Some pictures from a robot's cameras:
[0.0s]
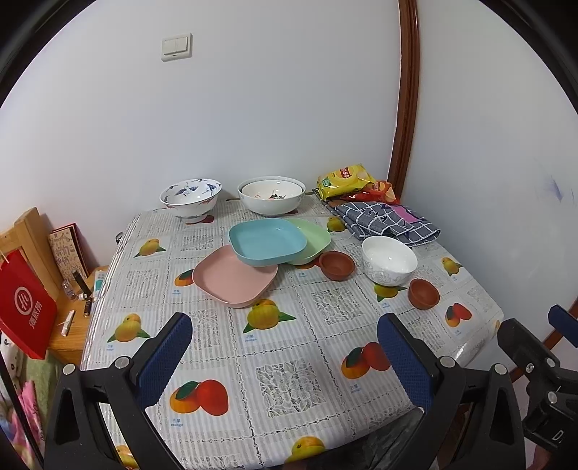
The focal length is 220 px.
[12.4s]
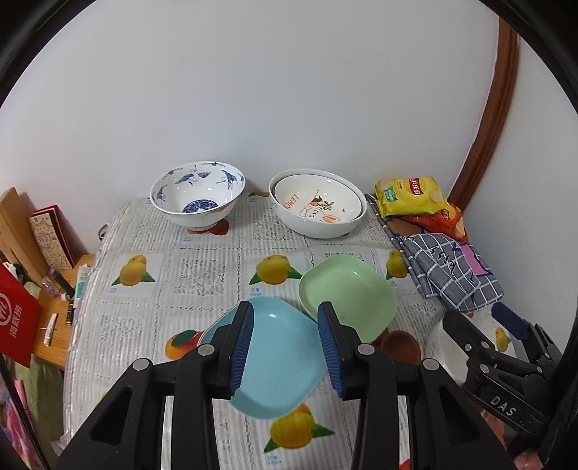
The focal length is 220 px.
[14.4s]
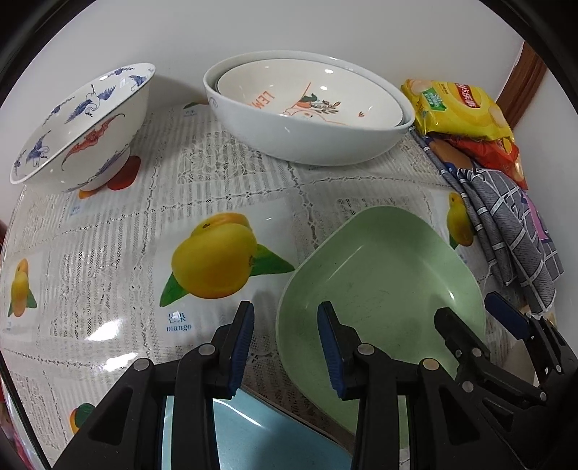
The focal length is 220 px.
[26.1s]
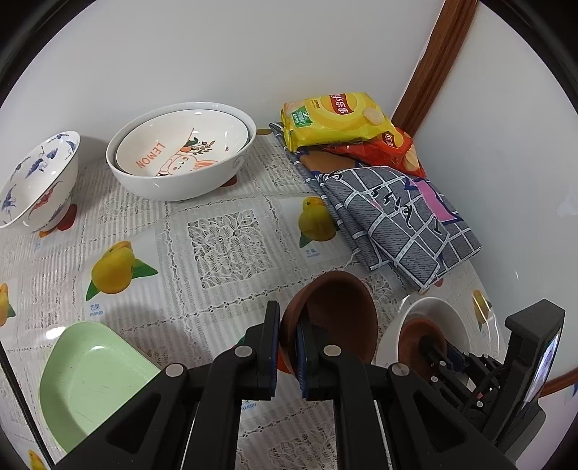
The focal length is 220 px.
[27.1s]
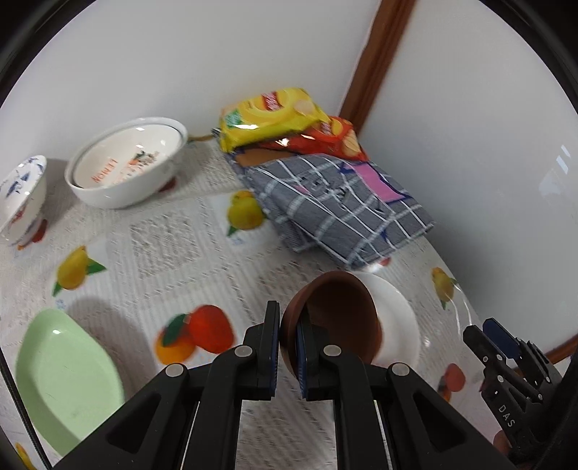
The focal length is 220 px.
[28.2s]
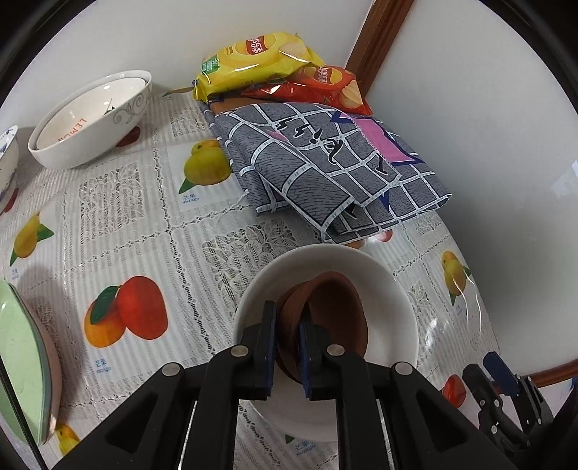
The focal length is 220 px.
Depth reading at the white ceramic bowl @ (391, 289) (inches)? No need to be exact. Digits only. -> 6
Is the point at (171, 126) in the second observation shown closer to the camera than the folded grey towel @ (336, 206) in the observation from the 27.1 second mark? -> No.
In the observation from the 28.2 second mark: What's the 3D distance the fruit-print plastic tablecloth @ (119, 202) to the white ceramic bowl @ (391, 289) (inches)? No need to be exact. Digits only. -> 10
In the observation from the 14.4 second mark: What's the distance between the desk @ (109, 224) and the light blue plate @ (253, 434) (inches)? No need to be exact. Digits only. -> 7
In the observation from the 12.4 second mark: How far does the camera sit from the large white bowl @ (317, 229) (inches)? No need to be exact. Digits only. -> 15
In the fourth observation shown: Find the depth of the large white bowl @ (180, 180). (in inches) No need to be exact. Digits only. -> 8
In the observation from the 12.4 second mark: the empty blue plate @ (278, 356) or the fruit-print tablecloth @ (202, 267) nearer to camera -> empty blue plate
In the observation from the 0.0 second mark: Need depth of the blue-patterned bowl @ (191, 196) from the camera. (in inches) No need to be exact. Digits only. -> 25
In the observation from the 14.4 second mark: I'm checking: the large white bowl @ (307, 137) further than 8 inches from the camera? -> No.
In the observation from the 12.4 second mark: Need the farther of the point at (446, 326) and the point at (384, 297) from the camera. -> point at (384, 297)
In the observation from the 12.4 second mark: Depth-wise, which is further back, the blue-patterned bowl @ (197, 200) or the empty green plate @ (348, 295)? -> blue-patterned bowl
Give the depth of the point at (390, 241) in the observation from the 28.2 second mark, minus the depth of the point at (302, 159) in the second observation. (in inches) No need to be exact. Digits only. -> -10
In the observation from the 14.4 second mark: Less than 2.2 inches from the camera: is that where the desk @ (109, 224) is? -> No.
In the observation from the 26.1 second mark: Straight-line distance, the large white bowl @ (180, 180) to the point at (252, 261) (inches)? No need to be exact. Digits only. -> 4
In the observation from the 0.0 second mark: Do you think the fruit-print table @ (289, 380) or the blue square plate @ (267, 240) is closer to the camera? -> fruit-print table
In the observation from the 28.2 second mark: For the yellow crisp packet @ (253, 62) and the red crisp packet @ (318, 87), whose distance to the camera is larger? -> red crisp packet
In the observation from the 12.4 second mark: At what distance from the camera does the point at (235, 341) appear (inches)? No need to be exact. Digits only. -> 3
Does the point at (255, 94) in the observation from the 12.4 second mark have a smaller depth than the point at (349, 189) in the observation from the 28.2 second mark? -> No.
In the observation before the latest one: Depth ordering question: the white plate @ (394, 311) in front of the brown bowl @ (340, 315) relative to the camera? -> No.
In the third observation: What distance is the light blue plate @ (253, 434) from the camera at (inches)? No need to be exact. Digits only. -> 3
